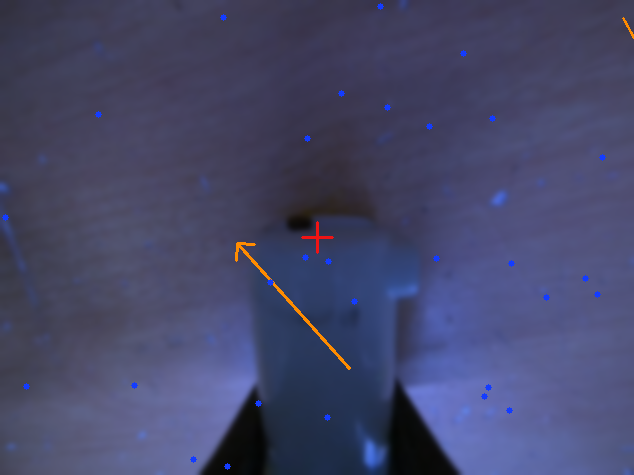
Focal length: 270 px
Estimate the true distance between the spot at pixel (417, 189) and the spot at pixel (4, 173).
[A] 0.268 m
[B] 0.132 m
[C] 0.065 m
[B] 0.132 m
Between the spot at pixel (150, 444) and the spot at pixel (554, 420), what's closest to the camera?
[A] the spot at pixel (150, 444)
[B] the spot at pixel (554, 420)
[B] the spot at pixel (554, 420)
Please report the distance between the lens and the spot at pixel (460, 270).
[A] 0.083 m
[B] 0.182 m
[A] 0.083 m
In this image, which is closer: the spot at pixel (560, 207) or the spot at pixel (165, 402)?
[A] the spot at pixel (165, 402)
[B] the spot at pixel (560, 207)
[B] the spot at pixel (560, 207)
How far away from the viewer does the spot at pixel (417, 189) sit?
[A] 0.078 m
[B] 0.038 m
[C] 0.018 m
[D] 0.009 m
[A] 0.078 m
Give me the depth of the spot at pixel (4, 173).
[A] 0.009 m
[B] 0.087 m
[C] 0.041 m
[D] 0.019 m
[B] 0.087 m
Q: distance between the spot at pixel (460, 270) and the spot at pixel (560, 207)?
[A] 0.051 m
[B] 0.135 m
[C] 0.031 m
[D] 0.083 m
[C] 0.031 m
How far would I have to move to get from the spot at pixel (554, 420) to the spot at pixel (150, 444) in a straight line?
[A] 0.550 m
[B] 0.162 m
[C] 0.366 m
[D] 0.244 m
[B] 0.162 m
